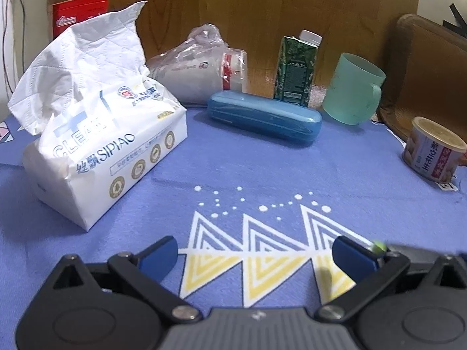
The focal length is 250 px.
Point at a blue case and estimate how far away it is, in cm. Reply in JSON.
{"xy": [262, 115], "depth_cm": 27.9}
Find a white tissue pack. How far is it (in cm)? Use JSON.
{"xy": [105, 121], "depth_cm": 15.9}
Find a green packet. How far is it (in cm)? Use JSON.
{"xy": [297, 56], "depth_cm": 27.9}
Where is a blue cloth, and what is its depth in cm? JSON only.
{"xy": [258, 248], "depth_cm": 15.9}
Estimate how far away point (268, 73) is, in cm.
42.6
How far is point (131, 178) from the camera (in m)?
0.179
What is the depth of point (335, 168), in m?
0.248
